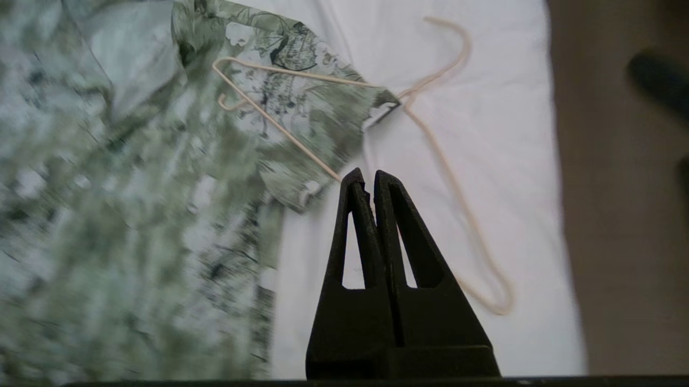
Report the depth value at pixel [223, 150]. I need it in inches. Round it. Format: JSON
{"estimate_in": 15}
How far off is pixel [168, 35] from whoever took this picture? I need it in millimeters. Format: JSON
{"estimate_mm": 435}
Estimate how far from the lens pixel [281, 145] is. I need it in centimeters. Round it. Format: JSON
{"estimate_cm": 37}
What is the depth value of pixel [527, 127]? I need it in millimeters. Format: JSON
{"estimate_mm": 352}
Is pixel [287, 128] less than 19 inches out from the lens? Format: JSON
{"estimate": true}
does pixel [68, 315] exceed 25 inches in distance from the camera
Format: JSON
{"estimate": false}
